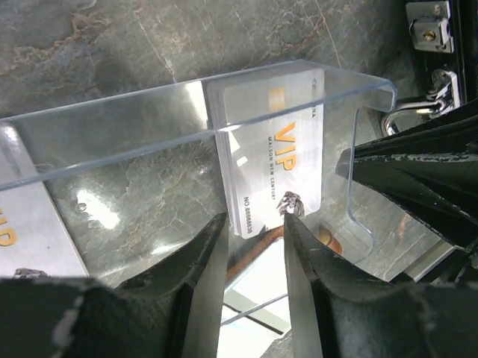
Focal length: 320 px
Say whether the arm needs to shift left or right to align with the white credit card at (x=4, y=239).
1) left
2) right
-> 1)
